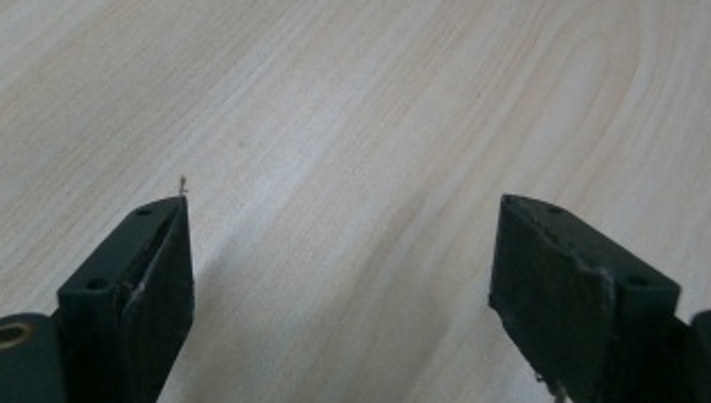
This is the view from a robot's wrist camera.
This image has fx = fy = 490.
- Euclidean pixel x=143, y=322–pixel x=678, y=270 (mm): 130
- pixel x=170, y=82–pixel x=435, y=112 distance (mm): 75
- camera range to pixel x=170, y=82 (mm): 132
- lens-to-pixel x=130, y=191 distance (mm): 119
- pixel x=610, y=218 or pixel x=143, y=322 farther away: pixel x=610, y=218
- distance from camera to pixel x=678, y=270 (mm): 134
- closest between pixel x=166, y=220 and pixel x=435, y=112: pixel x=166, y=220
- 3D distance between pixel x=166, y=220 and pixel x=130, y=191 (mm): 47
